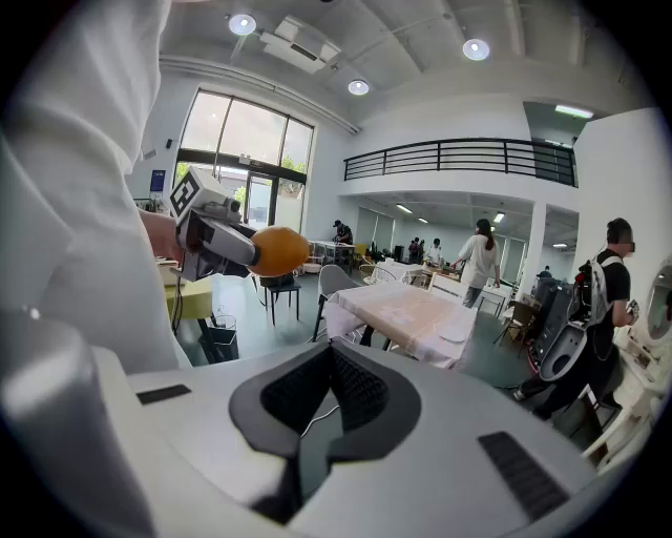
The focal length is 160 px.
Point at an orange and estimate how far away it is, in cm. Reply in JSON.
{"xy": [278, 251], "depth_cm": 18.5}
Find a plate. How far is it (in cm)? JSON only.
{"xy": [459, 337], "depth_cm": 56.5}
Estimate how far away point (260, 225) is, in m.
4.349
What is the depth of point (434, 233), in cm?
592.1
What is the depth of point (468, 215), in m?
4.285
